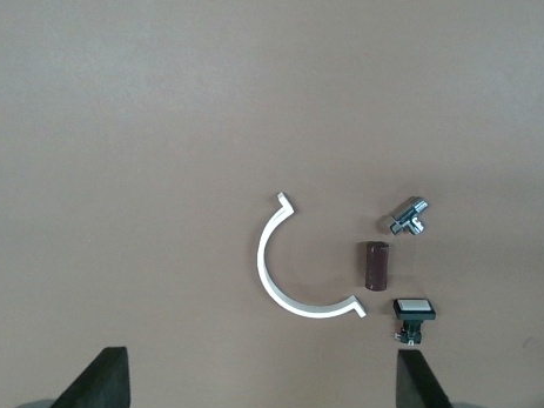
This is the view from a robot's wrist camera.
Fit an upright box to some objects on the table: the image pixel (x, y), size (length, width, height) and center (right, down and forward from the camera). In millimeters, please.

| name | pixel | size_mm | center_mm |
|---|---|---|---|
| dark brown cylinder | [377, 252] | [61, 27, 25] | [138, 81, 604] |
| white curved plastic part | [351, 303] | [198, 93, 18] | [33, 90, 614] |

